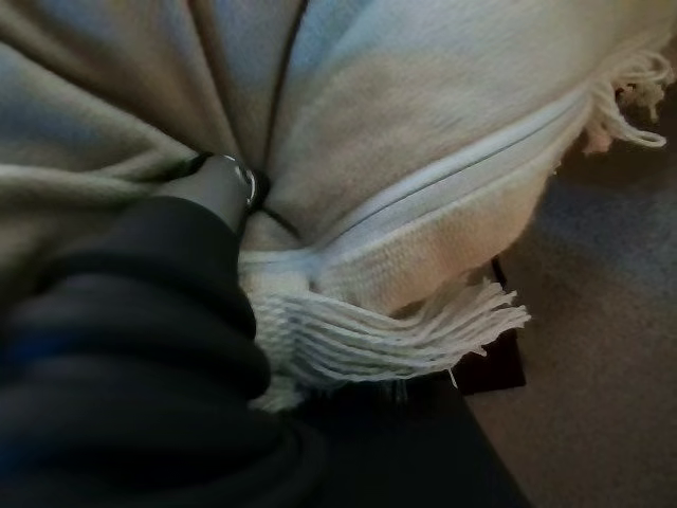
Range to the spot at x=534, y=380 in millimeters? Approximately 364 mm.
